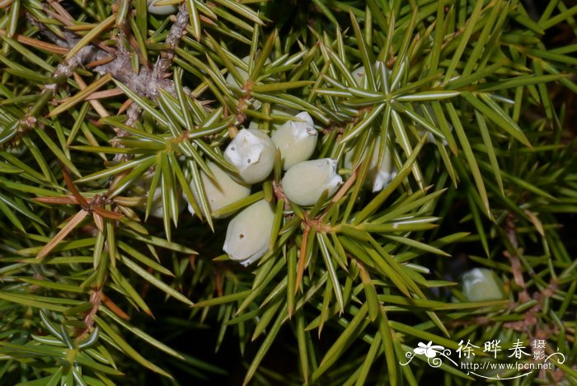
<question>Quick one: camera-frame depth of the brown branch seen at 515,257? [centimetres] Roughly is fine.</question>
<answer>Looks like 16 cm.</answer>
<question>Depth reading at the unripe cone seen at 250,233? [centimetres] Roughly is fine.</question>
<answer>12 cm from the camera.</answer>
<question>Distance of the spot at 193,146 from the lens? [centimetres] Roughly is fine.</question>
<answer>Looks like 12 cm.</answer>
